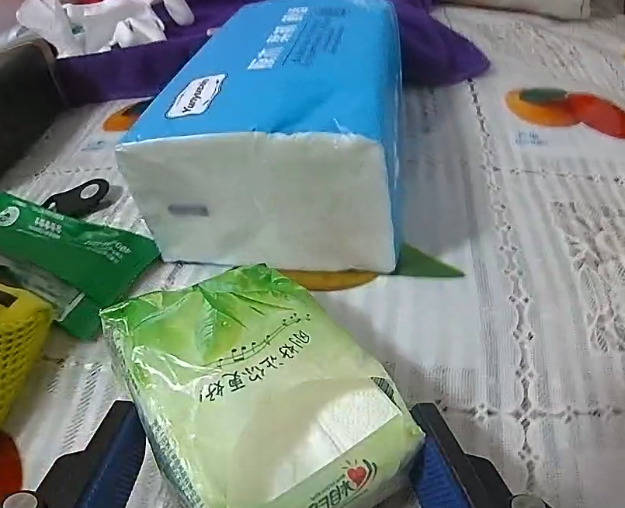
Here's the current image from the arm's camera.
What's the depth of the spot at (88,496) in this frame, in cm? About 7.3 centimeters.
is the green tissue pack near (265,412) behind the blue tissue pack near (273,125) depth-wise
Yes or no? No.
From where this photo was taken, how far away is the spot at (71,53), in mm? About 327 millimeters.
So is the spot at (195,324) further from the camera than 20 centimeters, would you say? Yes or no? No.
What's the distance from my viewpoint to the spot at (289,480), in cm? About 8.8 centimeters.
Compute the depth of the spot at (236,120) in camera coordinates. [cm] About 13.9 centimeters.
